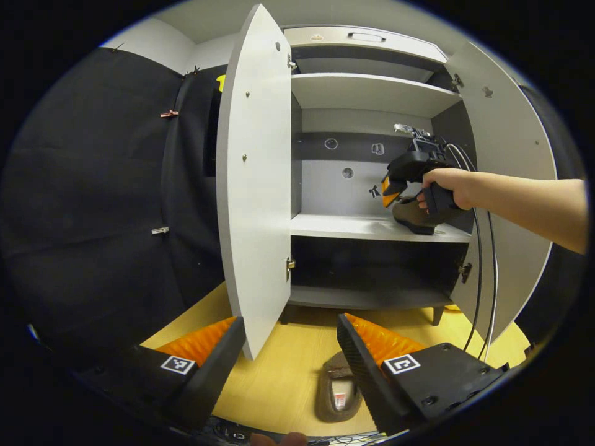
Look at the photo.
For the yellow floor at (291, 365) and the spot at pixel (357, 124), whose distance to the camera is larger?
the spot at pixel (357, 124)
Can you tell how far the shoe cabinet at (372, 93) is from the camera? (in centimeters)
approx. 43.9 cm
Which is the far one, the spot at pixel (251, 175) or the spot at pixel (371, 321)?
the spot at pixel (371, 321)
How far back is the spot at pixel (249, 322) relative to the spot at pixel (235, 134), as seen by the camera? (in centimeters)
approx. 5.9 cm
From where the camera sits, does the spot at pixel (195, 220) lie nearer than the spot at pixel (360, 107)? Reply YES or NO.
NO
